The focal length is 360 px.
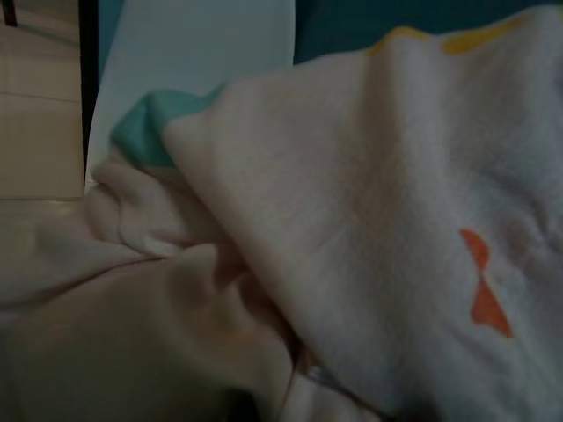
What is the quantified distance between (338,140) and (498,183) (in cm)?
3.2

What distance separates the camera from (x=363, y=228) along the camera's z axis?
0.233 ft

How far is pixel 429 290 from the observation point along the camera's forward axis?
2.65 inches

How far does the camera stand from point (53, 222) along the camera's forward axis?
0.10 m

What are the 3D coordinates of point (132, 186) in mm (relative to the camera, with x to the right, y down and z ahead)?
(-40, -6, 93)

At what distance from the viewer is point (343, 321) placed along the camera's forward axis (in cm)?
6.8

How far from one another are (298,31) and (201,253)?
71.1 centimetres

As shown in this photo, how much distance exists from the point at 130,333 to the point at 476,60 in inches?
3.80

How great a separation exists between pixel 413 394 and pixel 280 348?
2.7 centimetres

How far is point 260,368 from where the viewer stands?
0.07m

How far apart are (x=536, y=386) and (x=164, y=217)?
0.09 m

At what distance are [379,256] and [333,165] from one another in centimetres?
2.0

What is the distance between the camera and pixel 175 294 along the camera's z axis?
7.7 centimetres

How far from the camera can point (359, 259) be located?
0.07 meters

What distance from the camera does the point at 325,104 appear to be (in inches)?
3.17

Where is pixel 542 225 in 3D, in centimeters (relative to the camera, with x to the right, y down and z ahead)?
(4.9, 0.3, 6.7)

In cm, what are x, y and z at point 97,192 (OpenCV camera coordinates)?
(-5.1, -0.5, 9.8)

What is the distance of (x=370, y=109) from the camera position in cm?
7.6
